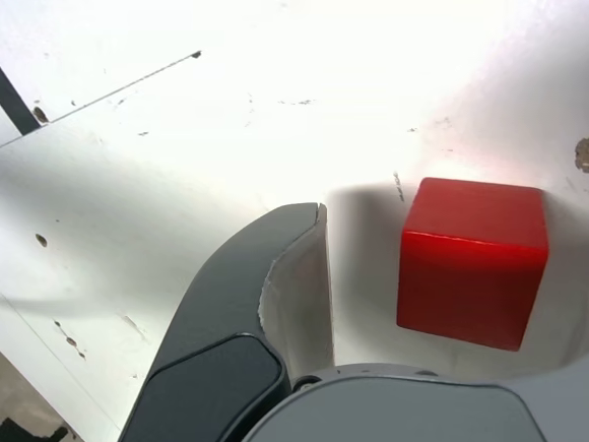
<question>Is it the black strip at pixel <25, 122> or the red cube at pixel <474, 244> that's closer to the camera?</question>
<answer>the red cube</answer>
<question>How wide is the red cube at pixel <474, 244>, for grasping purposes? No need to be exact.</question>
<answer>4 cm</answer>
